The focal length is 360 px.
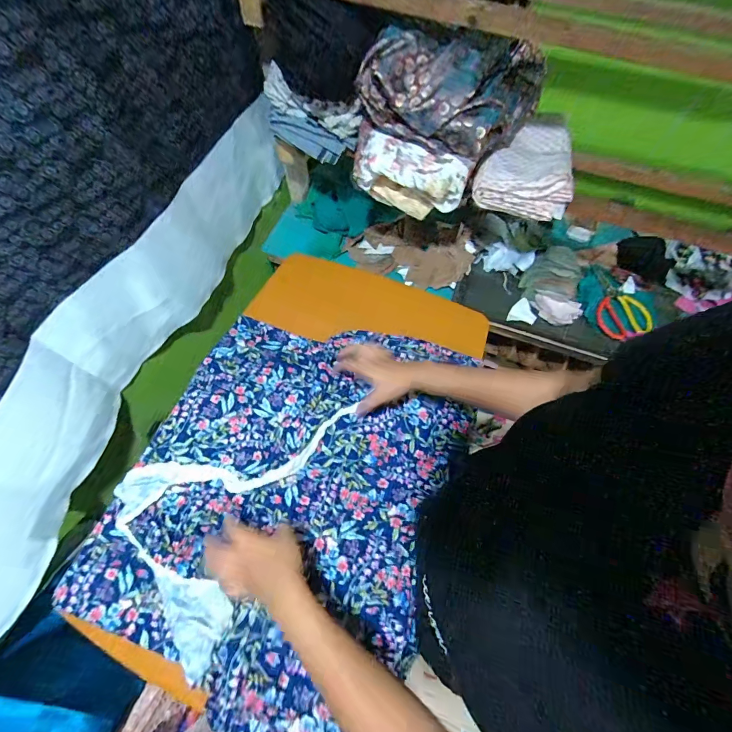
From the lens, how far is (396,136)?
0.632 meters

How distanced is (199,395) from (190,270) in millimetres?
324

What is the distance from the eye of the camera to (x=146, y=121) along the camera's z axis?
0.588 metres

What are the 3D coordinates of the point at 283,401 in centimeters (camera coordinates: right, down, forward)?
(-14.6, 6.3, 63.5)

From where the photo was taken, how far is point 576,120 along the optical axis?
2.717 feet

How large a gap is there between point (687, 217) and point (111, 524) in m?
1.259

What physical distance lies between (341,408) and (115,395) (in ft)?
1.548

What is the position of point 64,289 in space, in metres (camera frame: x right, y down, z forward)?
(-0.465, -0.119, 0.553)

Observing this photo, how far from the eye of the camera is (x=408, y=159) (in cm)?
63.6

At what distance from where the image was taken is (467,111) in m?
0.583

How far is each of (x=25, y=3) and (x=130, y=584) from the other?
0.727 meters

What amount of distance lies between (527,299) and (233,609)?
2.786ft

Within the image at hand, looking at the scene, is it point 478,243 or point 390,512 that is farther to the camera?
point 478,243

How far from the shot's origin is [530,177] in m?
0.651

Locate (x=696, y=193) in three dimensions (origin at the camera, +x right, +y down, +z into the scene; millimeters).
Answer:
(730, -381, 792)

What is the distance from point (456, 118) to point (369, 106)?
0.490 ft

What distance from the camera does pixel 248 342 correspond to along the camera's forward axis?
701mm

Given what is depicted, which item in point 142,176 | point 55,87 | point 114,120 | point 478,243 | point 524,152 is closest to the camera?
point 55,87

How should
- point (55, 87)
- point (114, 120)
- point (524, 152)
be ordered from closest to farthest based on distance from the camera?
point (55, 87) < point (114, 120) < point (524, 152)

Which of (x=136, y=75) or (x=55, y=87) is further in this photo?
(x=136, y=75)

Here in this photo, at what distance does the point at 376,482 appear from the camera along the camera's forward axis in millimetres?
579

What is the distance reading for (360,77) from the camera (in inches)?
22.50
